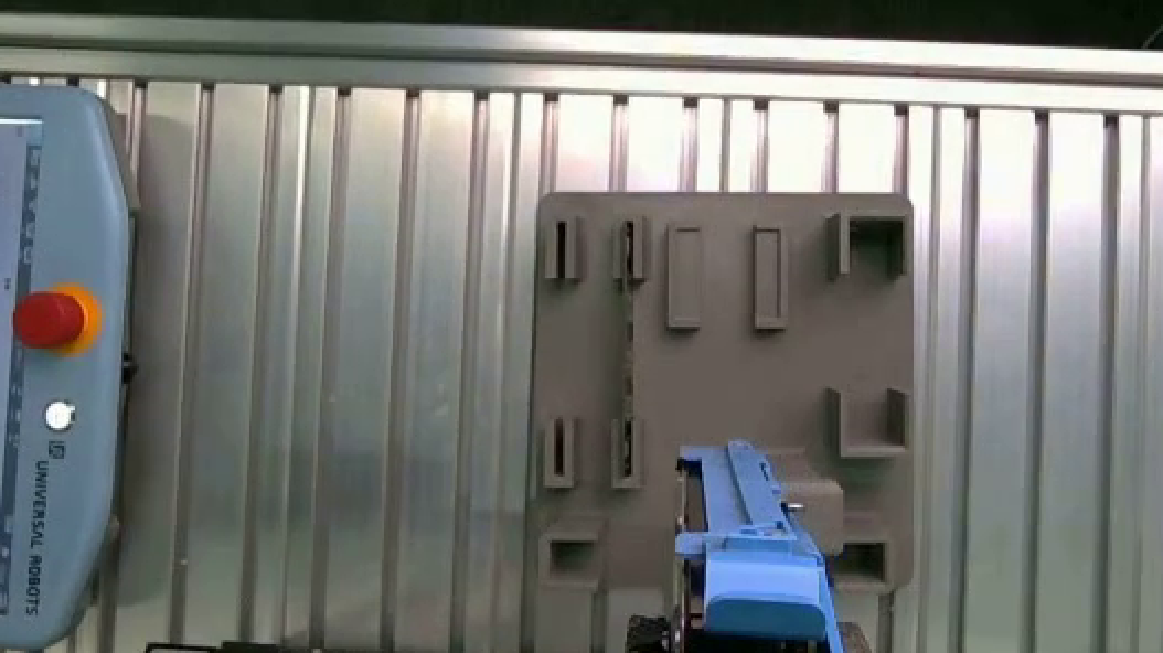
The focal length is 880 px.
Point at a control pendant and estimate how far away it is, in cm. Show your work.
Location: (54, 367)
Opposite edges: (59, 87), (59, 640)
Size in the image = 640 − 87 = 553 px
True size ≈ 28.8 cm
Distance = focal length × true size / size in the image = 880 × 28.8 / 553 = 45.8 cm
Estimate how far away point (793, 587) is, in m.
0.125
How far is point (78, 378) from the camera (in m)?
0.447
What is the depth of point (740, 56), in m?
0.491
